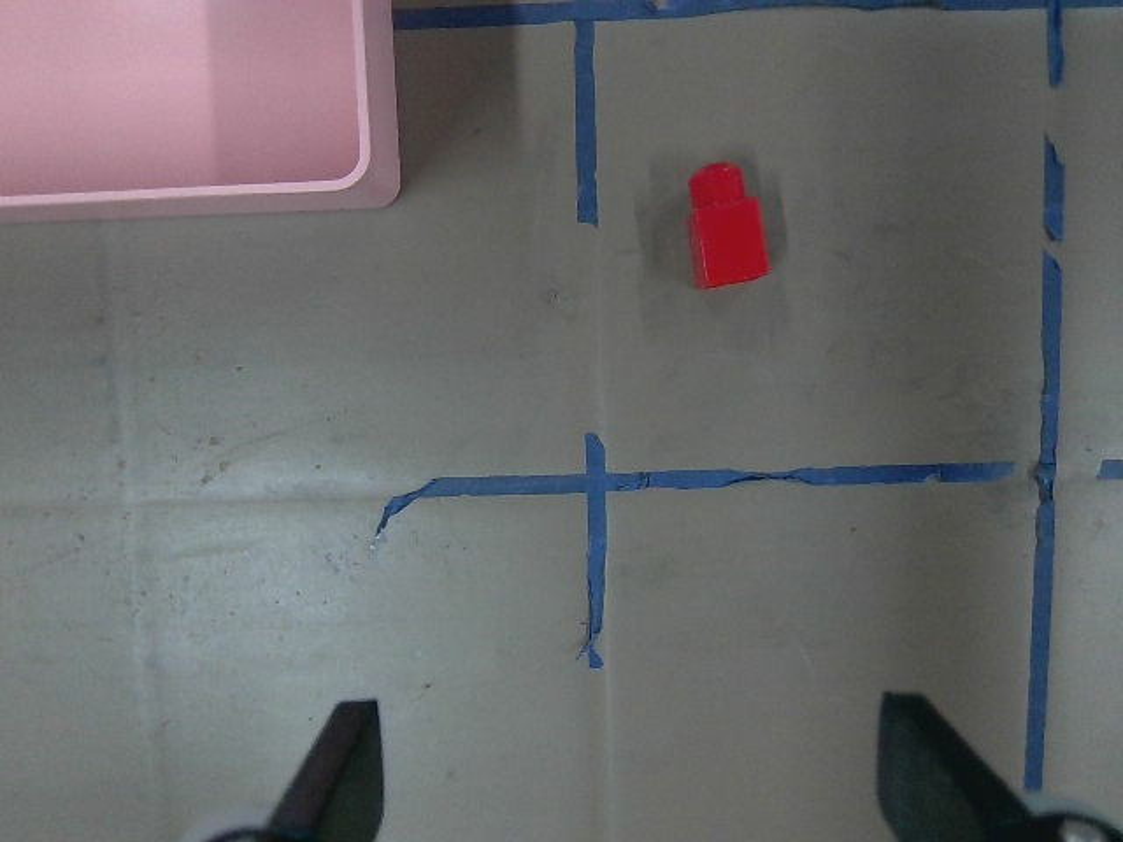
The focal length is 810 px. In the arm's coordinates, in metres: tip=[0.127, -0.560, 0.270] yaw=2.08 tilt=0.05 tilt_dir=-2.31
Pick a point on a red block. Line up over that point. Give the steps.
Red block: at (727, 223)
Spot straight below the gripper: (599, 509)
Error right in the picture ≈ 0.061 m
Error up in the picture ≈ 0.142 m
Picture right, in the arm's axes = (cos(yaw), sin(yaw)) = (cos(2.08), sin(2.08)) = (-0.487, 0.873)
Picture up, in the arm's axes = (-sin(yaw), cos(yaw)) = (-0.873, -0.487)
Move = error right · picture right + error up · picture up = 0.061 · (-0.487, 0.873) + 0.142 · (-0.873, -0.487) = (-0.154, -0.016) m
Target = tip + move = (0.127, -0.560) + (-0.154, -0.016) = (-0.027, -0.576) m
Length of the move = √((-0.154)² + (-0.016)²) = 0.155 m
Lined up before moving (within 0.02 m)? 0.155 ≥ 0.02, so no
